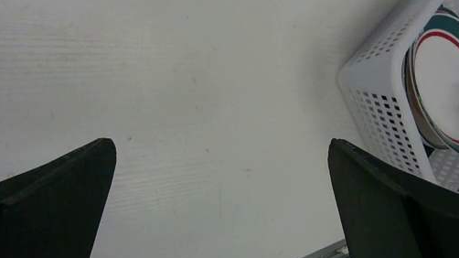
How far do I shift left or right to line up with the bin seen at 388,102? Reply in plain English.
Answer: With respect to the gripper tips, the lateral displacement of the bin seen at 388,102 is 0.164 meters right.
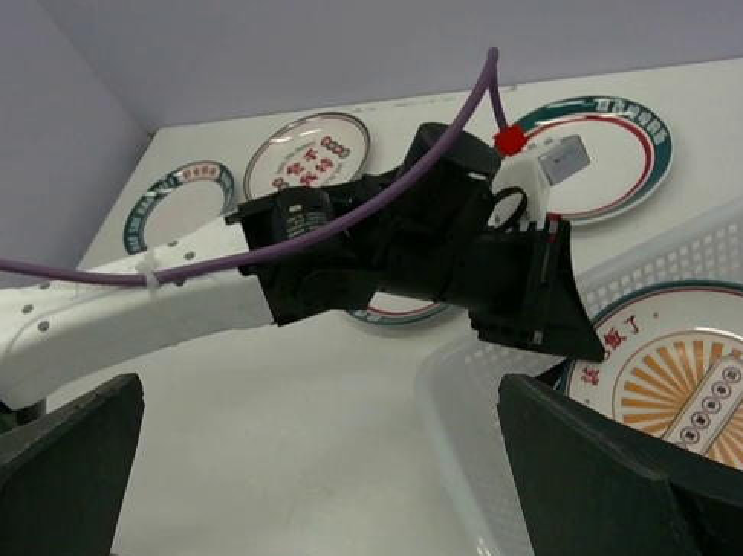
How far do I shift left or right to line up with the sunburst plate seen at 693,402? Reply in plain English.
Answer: With respect to the gripper tips, the lateral displacement of the sunburst plate seen at 693,402 is 0.276 meters right.
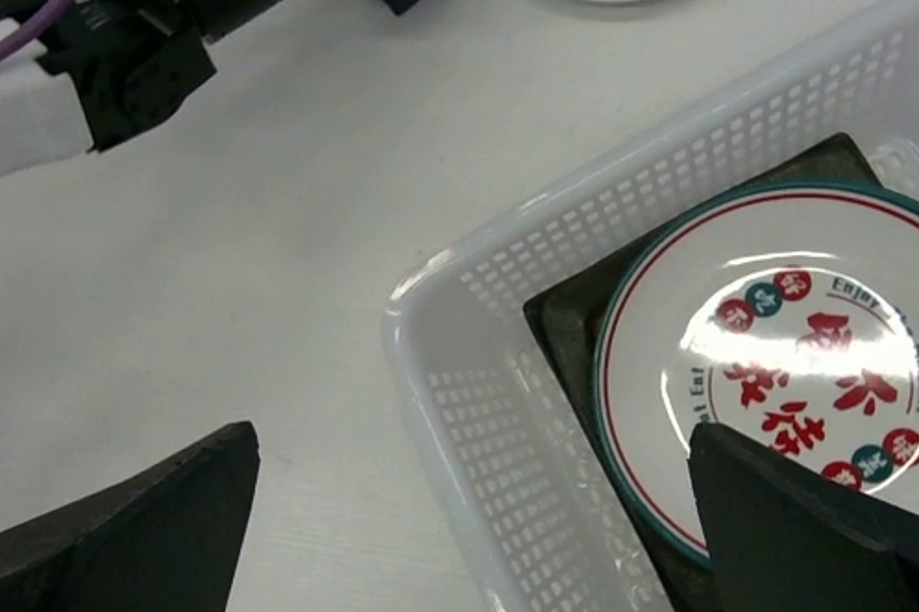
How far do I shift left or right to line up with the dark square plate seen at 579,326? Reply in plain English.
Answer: With respect to the gripper tips, the lateral displacement of the dark square plate seen at 579,326 is 0.061 meters right.
